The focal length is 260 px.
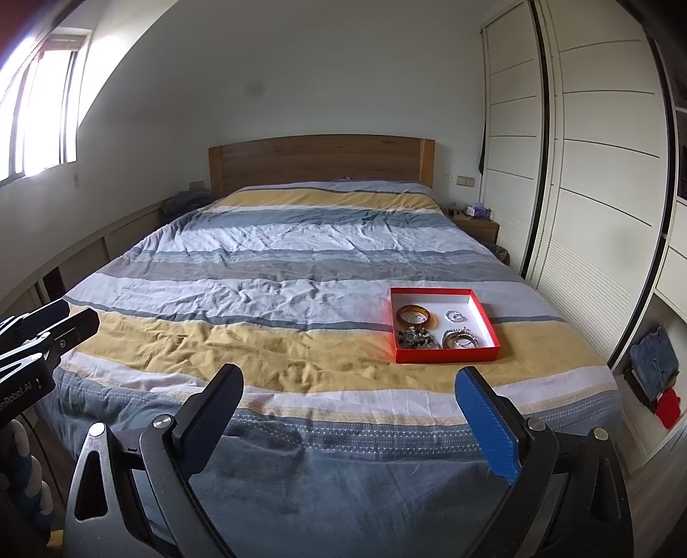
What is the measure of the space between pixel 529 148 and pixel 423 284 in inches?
57.73

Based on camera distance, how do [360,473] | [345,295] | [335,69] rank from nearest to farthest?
[360,473] → [345,295] → [335,69]

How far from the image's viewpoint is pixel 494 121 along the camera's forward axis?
63.03 inches

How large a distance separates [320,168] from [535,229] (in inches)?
64.39

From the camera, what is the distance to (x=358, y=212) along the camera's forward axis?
4.657 ft

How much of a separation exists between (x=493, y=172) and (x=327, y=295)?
195.6cm

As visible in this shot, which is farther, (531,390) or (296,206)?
(296,206)

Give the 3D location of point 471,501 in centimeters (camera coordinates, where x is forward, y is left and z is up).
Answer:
(21.9, -14.6, -25.1)

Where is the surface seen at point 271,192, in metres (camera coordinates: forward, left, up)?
(1.643, 0.527, 0.670)

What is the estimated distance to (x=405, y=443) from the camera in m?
0.308

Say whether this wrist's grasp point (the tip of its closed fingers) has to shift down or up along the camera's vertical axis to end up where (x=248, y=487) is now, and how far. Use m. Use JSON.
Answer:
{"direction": "down", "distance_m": 0.186}

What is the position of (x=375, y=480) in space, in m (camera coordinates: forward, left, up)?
(0.261, -0.032, -0.228)

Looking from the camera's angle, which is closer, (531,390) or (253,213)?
(531,390)

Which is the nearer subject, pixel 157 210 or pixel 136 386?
pixel 136 386

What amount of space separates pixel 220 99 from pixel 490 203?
2454 mm

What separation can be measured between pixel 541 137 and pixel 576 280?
901mm

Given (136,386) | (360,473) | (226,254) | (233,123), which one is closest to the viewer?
(360,473)

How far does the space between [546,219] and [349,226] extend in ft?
3.971

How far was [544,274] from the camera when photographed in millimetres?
1310

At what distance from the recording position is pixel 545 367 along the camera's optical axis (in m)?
0.401

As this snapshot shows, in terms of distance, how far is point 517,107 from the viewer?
1249 millimetres

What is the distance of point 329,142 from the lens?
1.812m

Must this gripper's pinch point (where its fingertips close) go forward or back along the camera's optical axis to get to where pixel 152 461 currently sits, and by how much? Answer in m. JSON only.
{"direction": "back", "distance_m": 0.085}

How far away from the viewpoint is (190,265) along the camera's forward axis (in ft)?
2.663

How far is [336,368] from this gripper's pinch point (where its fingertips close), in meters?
0.329

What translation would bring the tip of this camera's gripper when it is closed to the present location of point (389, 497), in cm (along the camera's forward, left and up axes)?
(11.0, -4.5, -20.3)

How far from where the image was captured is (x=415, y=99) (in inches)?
65.87
